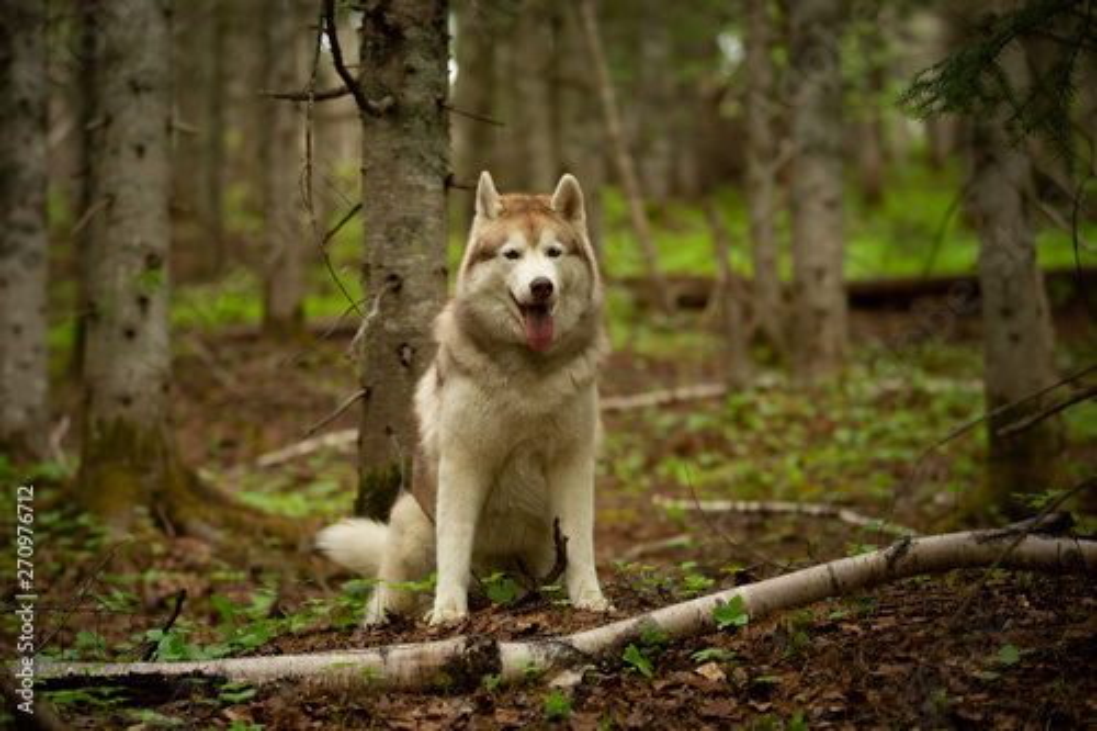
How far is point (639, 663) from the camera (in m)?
3.266
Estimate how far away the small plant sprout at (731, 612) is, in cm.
338.9
